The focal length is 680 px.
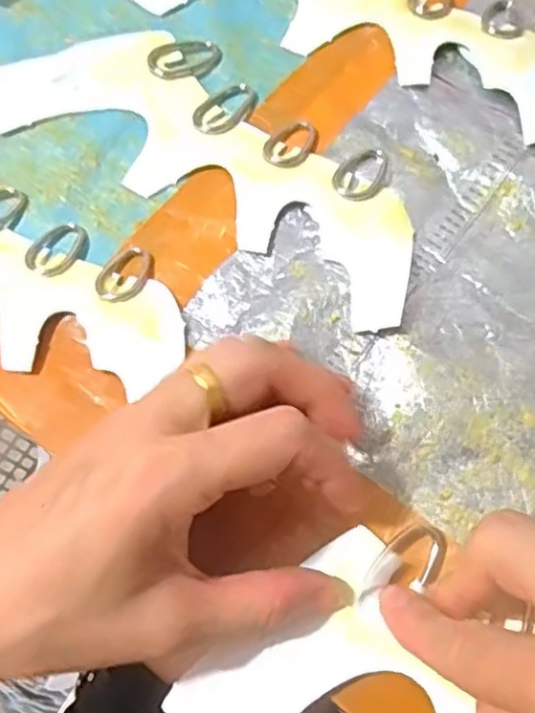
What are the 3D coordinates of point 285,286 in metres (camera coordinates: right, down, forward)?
(0.008, -0.029, 0.286)

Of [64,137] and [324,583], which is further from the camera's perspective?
[64,137]

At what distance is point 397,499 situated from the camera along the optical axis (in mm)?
248

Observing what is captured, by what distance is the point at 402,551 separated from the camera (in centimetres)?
24.1

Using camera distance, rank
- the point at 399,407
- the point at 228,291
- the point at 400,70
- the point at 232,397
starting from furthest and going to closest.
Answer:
the point at 400,70
the point at 228,291
the point at 399,407
the point at 232,397

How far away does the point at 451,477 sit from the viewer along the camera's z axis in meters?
0.249

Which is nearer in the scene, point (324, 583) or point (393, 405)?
point (324, 583)

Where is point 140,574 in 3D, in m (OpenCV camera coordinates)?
(-0.037, 0.064, 0.196)

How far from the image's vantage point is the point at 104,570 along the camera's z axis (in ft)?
0.629

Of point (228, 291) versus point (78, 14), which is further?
point (78, 14)

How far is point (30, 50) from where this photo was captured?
0.355 m

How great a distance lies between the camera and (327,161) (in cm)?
30.5

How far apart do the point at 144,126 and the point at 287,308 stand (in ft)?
0.379

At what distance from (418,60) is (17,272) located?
203 millimetres

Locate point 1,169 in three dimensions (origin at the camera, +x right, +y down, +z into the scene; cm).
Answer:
(-11.9, -8.3, 32.5)

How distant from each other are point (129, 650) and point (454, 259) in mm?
196

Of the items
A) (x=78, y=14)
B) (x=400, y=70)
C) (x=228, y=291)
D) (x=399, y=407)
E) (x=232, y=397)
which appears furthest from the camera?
(x=78, y=14)

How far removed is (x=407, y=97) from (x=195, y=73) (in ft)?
0.329

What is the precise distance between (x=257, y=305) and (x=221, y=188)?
5.9cm

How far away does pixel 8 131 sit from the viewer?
0.332m

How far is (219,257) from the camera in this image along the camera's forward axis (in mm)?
294

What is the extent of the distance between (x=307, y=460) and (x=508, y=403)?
9.4 cm

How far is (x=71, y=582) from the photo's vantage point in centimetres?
19.2
